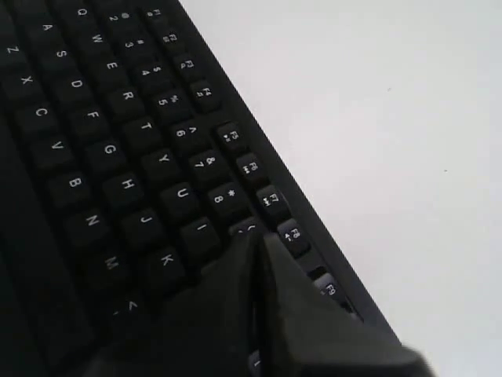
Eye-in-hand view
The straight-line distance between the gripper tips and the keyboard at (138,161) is 8.7 cm.
